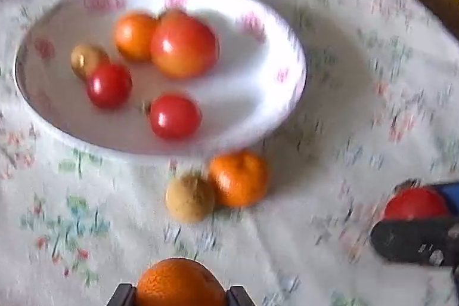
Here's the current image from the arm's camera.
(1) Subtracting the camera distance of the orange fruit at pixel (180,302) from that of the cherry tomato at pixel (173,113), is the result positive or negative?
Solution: Positive.
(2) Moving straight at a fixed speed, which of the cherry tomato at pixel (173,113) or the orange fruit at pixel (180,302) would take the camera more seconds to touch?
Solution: The cherry tomato.
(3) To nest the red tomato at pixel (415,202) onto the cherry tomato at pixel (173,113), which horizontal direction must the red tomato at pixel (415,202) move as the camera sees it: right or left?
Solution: Left.
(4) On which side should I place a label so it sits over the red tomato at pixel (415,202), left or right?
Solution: Right.
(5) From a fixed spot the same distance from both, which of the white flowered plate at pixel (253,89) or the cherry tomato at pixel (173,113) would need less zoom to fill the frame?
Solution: The white flowered plate.
